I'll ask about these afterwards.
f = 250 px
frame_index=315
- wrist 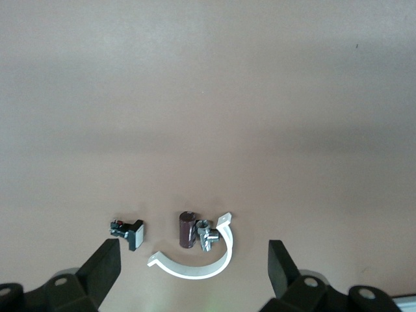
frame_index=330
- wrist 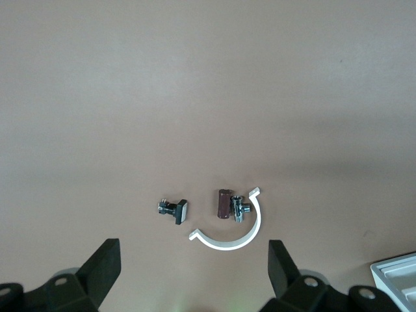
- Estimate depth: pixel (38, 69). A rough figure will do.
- 0.54 metres.
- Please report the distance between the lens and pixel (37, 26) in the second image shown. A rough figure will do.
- 0.52 metres.
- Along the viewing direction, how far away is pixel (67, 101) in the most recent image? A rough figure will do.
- 0.55 metres.
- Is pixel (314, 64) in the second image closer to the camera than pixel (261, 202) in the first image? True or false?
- False.
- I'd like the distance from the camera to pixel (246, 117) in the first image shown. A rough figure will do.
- 0.37 metres.
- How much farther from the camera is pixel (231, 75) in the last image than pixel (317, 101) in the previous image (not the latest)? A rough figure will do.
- 0.16 metres.
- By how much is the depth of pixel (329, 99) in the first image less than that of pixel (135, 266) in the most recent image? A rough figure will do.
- 0.29 metres.
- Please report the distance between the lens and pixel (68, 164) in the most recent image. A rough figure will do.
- 0.59 metres.
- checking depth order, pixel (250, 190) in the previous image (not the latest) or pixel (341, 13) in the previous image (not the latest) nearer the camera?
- Pixel (341, 13) in the previous image (not the latest).
